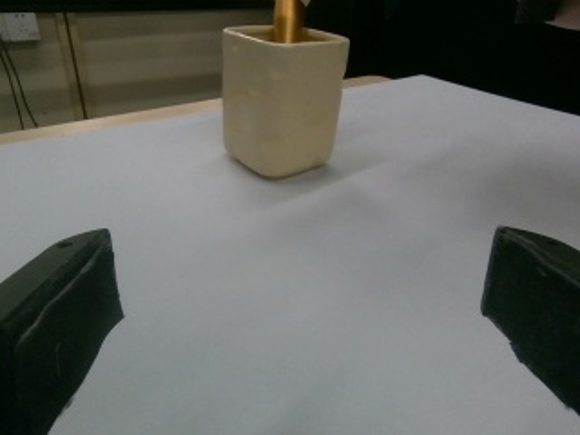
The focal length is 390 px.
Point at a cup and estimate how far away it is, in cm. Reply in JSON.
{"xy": [283, 77], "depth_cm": 27.8}
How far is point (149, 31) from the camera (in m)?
1.44
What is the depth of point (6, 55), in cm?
118.9
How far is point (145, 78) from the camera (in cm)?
150.9
